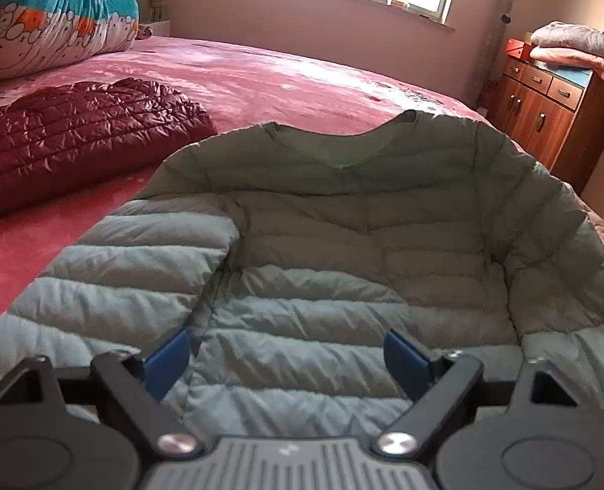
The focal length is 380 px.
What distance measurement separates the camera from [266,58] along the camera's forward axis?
3.949 feet

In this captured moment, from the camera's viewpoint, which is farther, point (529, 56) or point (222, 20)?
point (222, 20)

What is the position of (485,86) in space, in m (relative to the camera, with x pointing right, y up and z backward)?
(1.301, 1.115, -2.237)

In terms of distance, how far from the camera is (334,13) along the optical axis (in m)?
2.09

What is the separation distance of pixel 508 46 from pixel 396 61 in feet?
2.60

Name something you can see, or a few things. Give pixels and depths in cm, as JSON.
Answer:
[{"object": "folded maroon quilted jacket", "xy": [38, 145], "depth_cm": 36.2}, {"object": "wooden cabinet", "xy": [550, 115], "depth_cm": 154.7}]

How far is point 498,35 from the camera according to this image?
6.641ft

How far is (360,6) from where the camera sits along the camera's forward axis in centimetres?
206.0

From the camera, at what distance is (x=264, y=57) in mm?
1238

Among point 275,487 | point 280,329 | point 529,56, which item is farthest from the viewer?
point 529,56

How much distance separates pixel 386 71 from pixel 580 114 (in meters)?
1.34

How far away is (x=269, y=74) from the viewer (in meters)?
1.00

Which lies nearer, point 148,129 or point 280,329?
point 280,329

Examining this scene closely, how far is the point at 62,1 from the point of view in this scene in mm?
638

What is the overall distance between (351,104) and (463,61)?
192.7 cm

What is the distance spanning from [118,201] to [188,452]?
40.0cm

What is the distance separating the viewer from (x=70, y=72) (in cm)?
74.5

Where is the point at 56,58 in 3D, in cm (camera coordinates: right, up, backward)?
(-62.7, 48.6, -72.5)
